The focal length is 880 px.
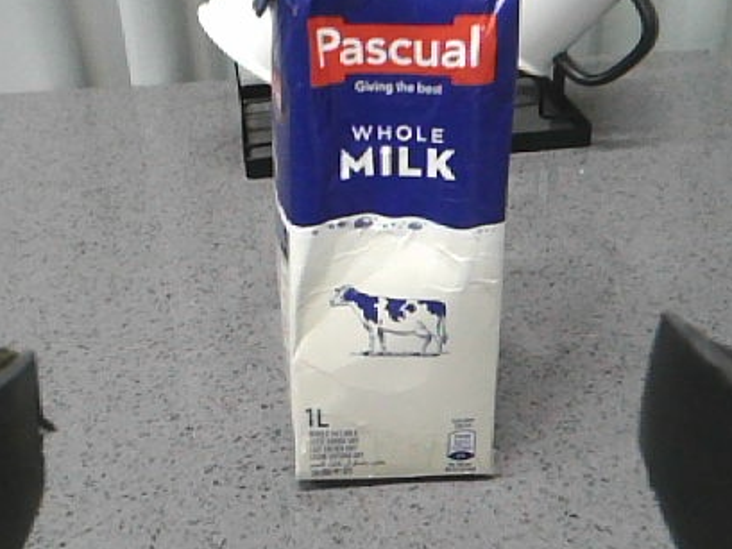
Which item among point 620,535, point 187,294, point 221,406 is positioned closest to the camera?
point 620,535

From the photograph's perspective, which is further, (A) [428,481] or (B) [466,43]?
(A) [428,481]

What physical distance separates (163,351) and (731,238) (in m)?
0.303

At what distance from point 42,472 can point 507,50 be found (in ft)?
0.607

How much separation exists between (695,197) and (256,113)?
0.295 metres

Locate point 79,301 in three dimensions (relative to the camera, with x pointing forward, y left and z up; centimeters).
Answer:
(44.5, 14.5, -1.3)

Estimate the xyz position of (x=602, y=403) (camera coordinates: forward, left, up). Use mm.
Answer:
(374, -97, -53)

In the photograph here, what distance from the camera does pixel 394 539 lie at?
318 mm

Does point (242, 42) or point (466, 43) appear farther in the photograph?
point (242, 42)

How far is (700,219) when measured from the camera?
49.9cm

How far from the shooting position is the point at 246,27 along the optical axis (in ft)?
1.554

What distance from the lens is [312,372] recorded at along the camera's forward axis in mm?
305

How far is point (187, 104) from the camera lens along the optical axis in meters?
0.659

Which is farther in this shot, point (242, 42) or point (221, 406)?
point (242, 42)

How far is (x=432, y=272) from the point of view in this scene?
28.5cm

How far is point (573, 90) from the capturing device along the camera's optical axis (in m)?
0.665

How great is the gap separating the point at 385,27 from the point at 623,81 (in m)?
0.479

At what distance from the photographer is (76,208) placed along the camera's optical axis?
526 mm

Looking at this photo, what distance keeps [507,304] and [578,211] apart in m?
0.106

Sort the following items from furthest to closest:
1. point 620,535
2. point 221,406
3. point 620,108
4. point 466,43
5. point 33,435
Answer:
point 620,108 > point 221,406 > point 620,535 > point 466,43 > point 33,435

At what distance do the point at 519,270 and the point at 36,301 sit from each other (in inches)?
9.70

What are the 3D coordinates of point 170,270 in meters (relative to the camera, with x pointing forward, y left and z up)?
(0.465, 0.103, 0.002)

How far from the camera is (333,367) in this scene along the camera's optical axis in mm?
304
